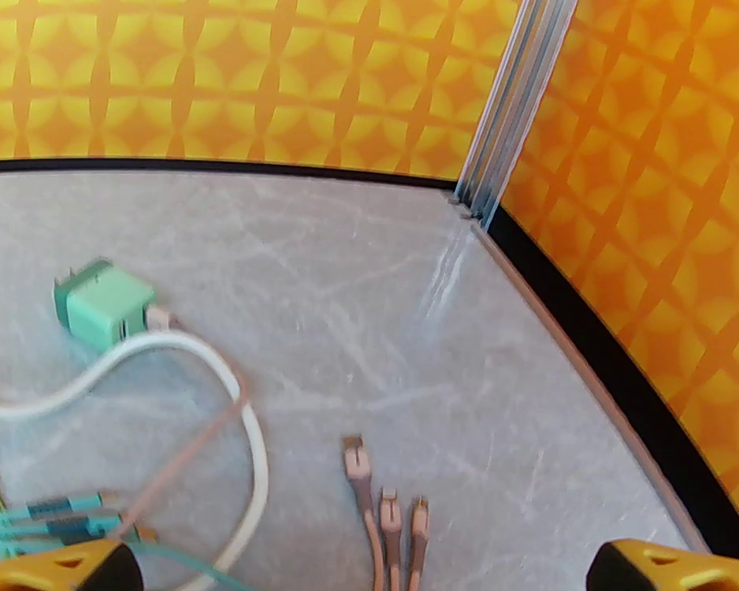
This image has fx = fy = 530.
Question: farther from camera: the spot at column 215, row 399 than the spot at column 290, row 306? Return JSON.
Answer: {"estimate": false}

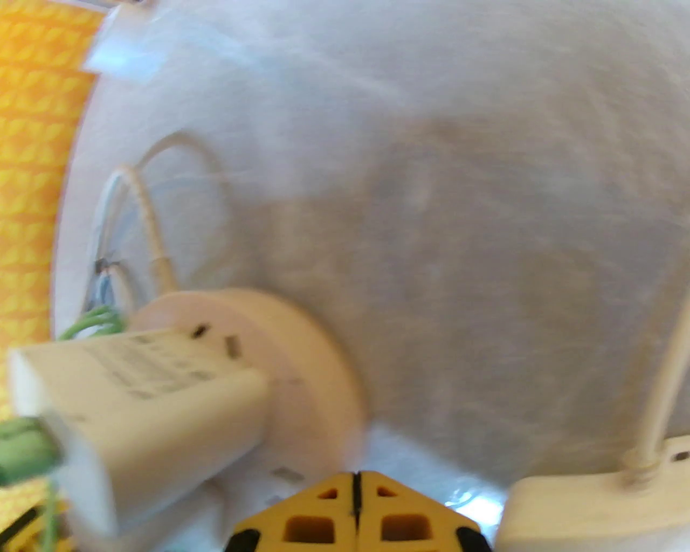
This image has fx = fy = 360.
Question: farther from camera: the spot at column 302, row 343 than the spot at column 76, row 206? Return JSON.
Answer: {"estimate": false}

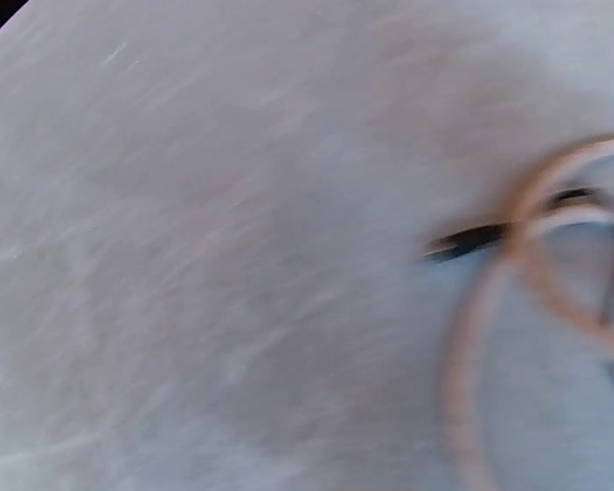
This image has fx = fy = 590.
Question: farther from camera: the spot at column 35, row 258 than the spot at column 209, row 15? Return JSON.
Answer: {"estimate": false}

